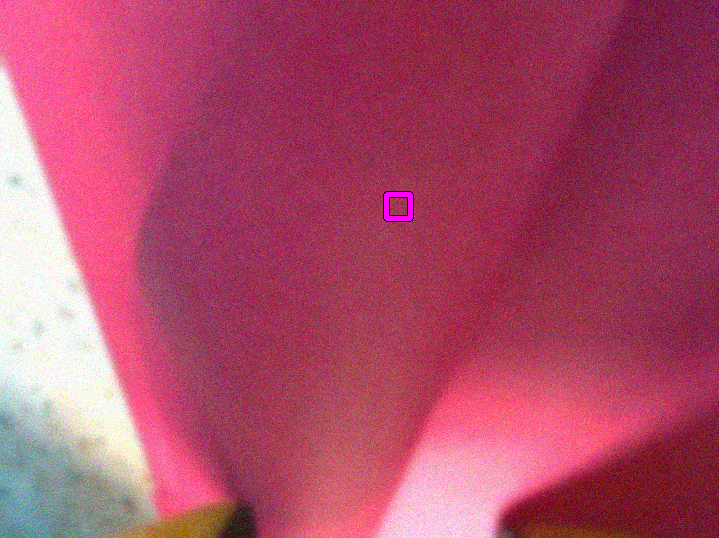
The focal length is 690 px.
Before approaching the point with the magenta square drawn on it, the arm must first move 0.0 centimetres to the right and 4.9 centimetres up.
